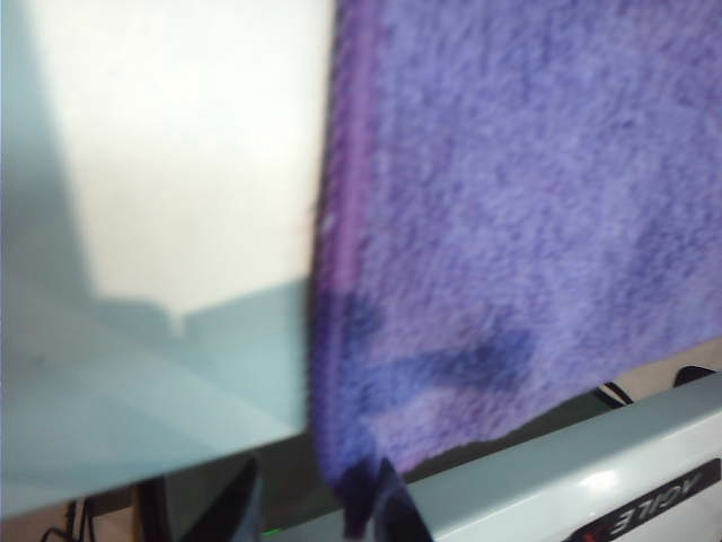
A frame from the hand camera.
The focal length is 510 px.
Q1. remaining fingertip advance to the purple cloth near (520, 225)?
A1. 0.014 metres.

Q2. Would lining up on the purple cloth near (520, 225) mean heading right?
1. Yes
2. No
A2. 1. Yes

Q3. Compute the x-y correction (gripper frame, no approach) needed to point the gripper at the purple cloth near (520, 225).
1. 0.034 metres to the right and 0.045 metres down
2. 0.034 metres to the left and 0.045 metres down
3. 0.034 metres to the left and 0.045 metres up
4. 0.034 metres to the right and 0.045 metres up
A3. 4. 0.034 metres to the right and 0.045 metres up

